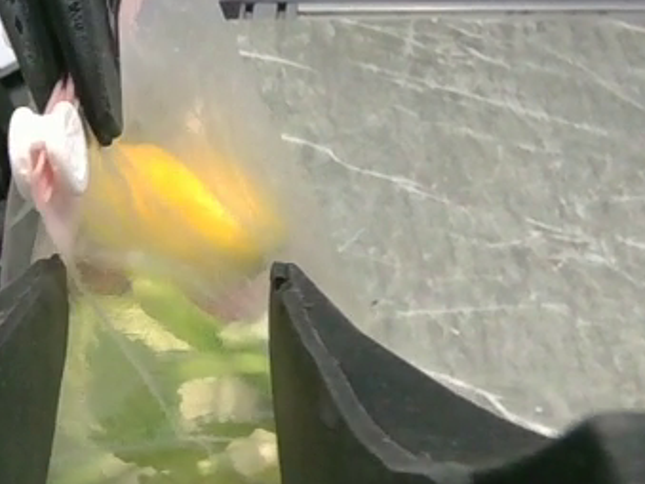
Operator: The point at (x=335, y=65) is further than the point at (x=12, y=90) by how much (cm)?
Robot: 23.1 centimeters.
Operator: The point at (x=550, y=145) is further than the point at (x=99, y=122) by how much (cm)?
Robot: 45.2 centimeters.
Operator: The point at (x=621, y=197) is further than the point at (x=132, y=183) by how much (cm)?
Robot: 41.5 centimeters.
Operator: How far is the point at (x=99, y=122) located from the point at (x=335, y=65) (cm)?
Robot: 52.7 centimeters.
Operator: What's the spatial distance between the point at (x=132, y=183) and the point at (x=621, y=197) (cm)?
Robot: 47.5 centimeters.
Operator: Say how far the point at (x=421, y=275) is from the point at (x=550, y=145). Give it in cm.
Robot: 14.7 centimeters.
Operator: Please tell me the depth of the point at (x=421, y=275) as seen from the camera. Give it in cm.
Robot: 53.7 centimeters.
